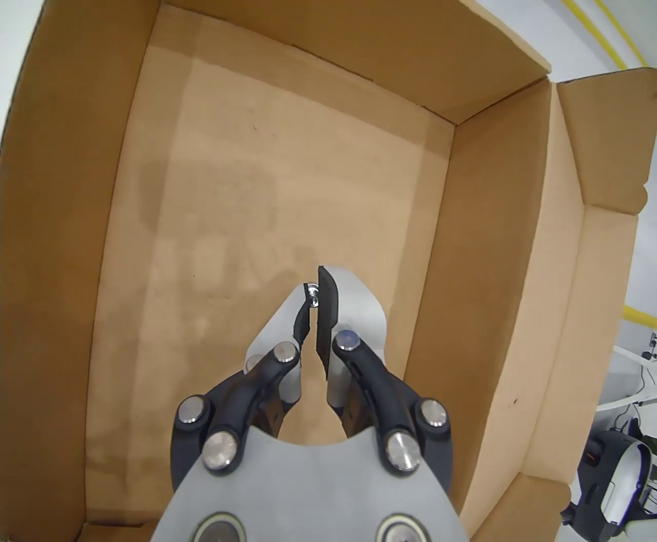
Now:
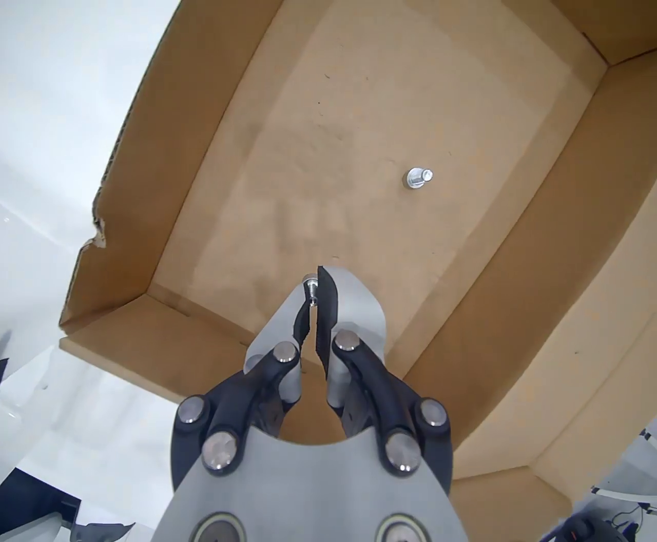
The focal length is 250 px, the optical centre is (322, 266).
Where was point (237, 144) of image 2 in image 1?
[124, 344]
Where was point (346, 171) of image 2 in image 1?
[255, 321]
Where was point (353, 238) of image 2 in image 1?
hidden
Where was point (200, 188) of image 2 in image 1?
[99, 405]
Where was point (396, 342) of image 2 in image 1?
hidden
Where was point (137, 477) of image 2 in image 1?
out of view
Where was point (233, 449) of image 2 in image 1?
on the gripper
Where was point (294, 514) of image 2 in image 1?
on the gripper
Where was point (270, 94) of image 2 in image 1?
[142, 280]
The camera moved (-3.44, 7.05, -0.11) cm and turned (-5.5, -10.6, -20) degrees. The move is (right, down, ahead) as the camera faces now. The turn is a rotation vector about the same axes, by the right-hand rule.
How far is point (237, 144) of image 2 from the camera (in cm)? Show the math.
Match in image 1: (124, 344)
Lens distortion: small
Corrected for the turn = (124, 344) rotated by (5.5, 10.6, 20) degrees = (183, 256)
Disparity in y = 256 - 144 = 112 px
Pixels from centre = 256 - 266 = -10 px
Depth = (focal length * move down - pixels from centre * move ahead) / disparity = (250 * 7.05 - (-10) * (-0.11)) / 112 = (1762.5 - 1.1) / 112 = 1761.4 / 112 = 15.7 cm
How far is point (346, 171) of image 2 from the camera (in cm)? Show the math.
Match in image 1: (255, 321)
Lens distortion: small
Corrected for the turn = (255, 321) rotated by (5.5, 10.6, 20) degrees = (293, 278)
Disparity in y = 278 - 171 = 107 px
Pixels from centre = 278 - 266 = 12 px
Depth = (focal length * move down - pixels from centre * move ahead) / disparity = (250 * 7.05 - 12 * (-0.11)) / 107 = (1762.5 - (-1.32)) / 107 = 1763.82 / 107 = 16.5 cm
